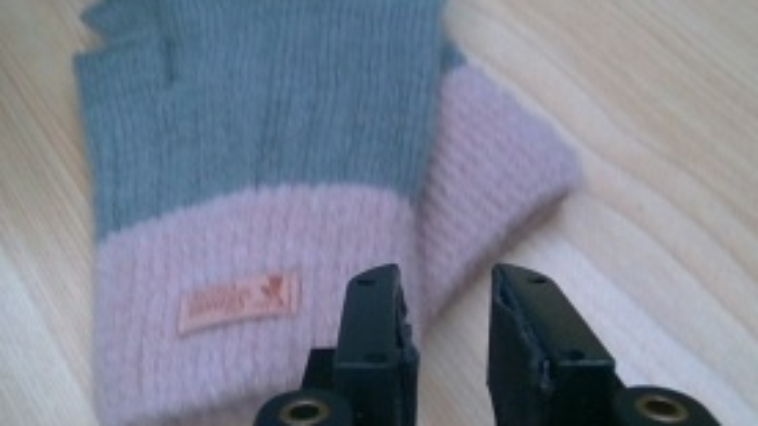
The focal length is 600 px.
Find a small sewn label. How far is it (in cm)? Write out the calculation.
Pixel: (251, 298)
Edge pixels: (178, 313), (297, 290)
Span in the image = √((297 − 178)² + (313 − 290)²) = 121 px
True span ≈ 3.0 cm
Distance from the camera = focal length × true span ÷ span in the image = 600 × 3.0 ÷ 121 = 14.9 cm
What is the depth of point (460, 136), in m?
0.169
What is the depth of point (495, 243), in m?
0.163
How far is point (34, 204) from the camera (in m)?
0.176
